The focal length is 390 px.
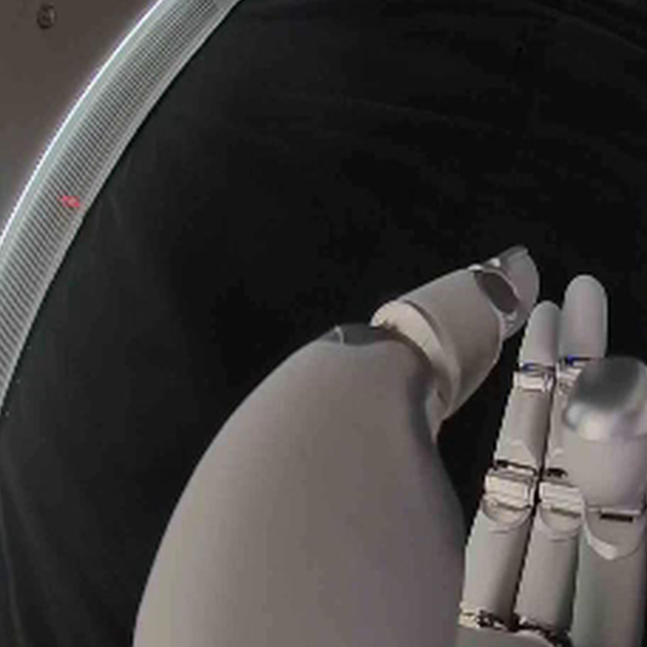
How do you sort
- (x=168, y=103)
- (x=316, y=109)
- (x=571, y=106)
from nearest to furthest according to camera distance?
1. (x=571, y=106)
2. (x=316, y=109)
3. (x=168, y=103)

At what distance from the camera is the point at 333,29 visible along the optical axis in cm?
96.2

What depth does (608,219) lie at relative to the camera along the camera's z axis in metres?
0.53

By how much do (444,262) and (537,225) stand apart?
0.17 meters

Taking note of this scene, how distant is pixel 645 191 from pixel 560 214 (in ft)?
0.58

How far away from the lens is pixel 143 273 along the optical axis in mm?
935

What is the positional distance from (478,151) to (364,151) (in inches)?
8.76

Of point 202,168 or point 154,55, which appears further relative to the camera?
point 154,55

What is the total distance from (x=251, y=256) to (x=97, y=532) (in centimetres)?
58.0

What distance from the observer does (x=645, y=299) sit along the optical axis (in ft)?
1.55

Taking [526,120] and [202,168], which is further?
[202,168]

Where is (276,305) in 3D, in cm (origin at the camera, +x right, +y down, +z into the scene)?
(-8.6, -2.8, 72.5)

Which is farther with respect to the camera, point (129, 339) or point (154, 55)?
point (154, 55)

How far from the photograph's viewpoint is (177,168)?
101.7cm

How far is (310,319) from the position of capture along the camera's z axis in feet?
2.25

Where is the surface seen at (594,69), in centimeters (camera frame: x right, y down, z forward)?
(53.2, -46.7, 63.7)

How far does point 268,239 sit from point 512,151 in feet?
1.59

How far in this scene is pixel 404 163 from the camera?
0.72 metres

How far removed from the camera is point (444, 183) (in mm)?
671

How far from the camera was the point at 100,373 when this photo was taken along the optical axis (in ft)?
2.95

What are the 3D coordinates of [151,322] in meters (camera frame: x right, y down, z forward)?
(-0.389, -0.012, 0.862)

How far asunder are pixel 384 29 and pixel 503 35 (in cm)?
28.9

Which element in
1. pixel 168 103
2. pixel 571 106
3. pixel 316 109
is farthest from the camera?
pixel 168 103
